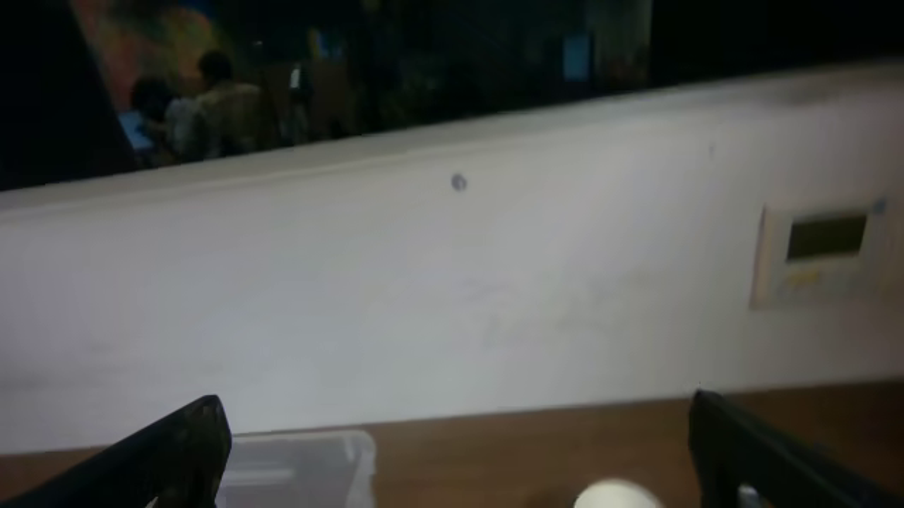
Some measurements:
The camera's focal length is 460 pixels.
- is the container at (293, 470) more right than the gripper fingers
Yes or no?
- no
- Along the gripper's forward direction, how far do the fingertips have left to the container at (293, 470)? Report lengths in cm. No need to be exact.
- 26 cm
- Before grasping, in my camera's picture, do I need to go up or down to point straight at the container at (293, 470)?
- down
